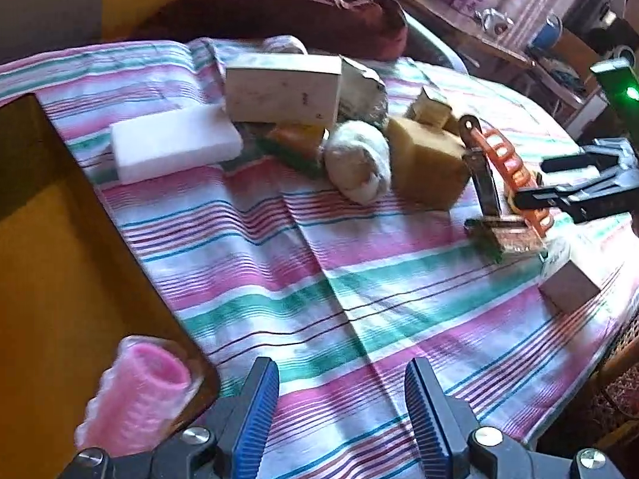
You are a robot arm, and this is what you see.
Which direction word would guide someone correctly about where the white foam block at [174, 142] is relative to the furry white toy, left or right?
Answer: left
If a depth map placed the tan sponge block at [427, 163] at the distance where the pink ribbed roller really is, would the mapped distance for the tan sponge block at [427, 163] be too high or too low?
Answer: too low
If the white foam block at [174, 142] and the furry white toy were both pushed rightward across the camera's view, which of the furry white toy or the white foam block at [174, 142] would be in the lead?
Answer: the furry white toy
Picture a shutter sliding down over the image from the top. Which gets covered first: the pink ribbed roller or the tan sponge block at [427, 163]?
Answer: the tan sponge block
Cropping in from just one edge, from which edge, bottom or top, would the furry white toy survive longer than the pink ribbed roller?
Answer: bottom
